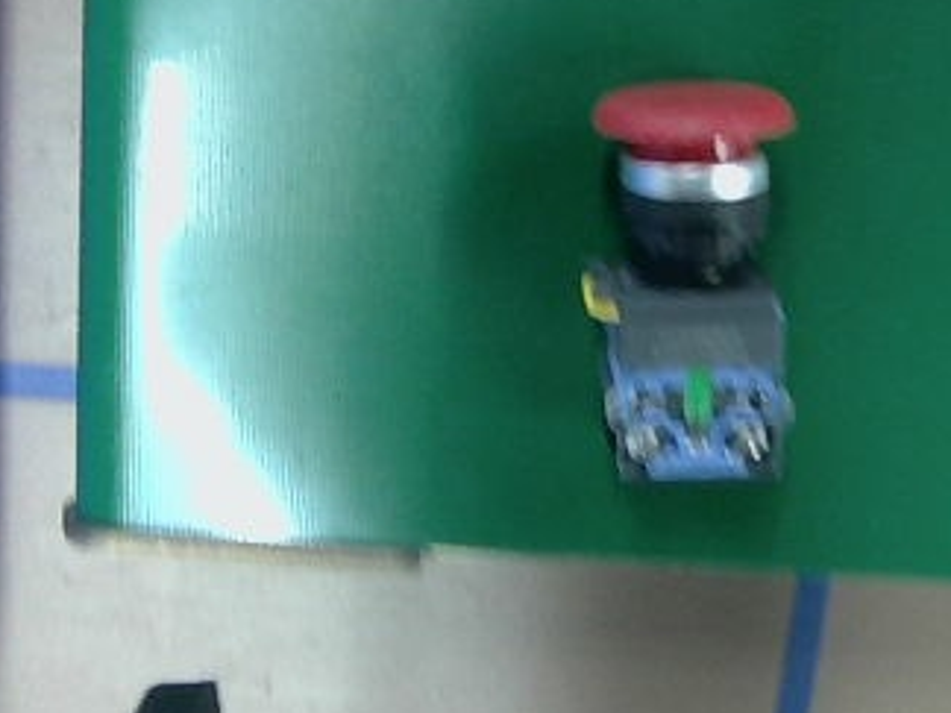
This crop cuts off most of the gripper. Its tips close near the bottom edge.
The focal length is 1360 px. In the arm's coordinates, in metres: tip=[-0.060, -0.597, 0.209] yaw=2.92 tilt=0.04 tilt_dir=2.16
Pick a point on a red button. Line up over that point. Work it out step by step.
Red button: at (708, 124)
Going straight down, the gripper lands at: (585, 389)
Offset right in the image ≈ 0.025 m
Offset up in the image ≈ 0.059 m
Image right, in the arm's axes = (cos(yaw), sin(yaw)) = (cos(2.92), sin(2.92)) = (-0.976, 0.220)
Image up, in the arm's axes = (-sin(yaw), cos(yaw)) = (-0.220, -0.976)
Move = offset right × image right + offset up × image up = 0.025 × (-0.976, 0.220) + 0.059 × (-0.220, -0.976) = (-0.037, -0.052) m
Goal = tip + move = (-0.060, -0.597) + (-0.037, -0.052) = (-0.097, -0.649) m
Distance to move = √((-0.037)² + (-0.052)²) = 0.064 m
Lined up before the move (within 0.02 m)? 0.064 ≥ 0.02, so no
